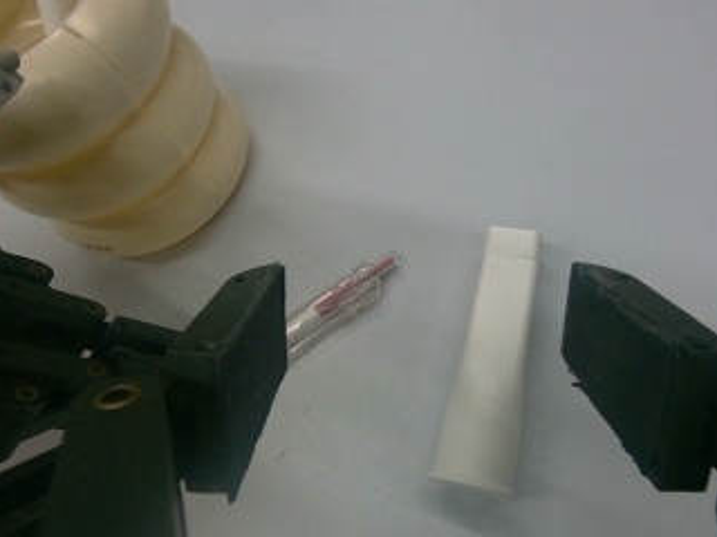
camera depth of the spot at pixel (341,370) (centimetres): 18.4
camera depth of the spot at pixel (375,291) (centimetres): 19.5
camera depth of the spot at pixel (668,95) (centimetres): 20.0
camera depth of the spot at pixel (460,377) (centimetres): 15.2
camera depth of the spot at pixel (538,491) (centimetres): 14.9
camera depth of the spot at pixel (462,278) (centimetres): 18.8
